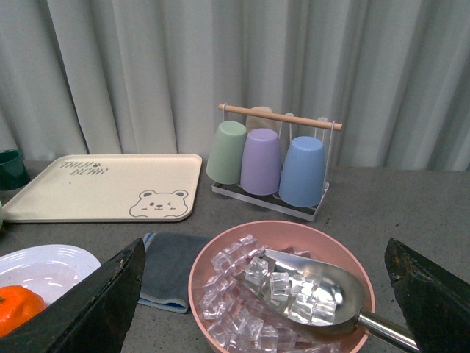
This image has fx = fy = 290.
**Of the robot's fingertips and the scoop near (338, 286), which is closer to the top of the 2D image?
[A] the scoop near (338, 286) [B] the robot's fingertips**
B

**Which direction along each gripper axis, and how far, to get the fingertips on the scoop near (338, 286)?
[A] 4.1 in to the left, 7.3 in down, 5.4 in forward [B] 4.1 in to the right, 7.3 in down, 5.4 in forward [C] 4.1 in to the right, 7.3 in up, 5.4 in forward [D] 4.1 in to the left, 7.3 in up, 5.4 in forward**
B

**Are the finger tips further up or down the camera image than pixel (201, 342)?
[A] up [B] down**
A

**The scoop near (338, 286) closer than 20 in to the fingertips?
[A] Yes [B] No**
A

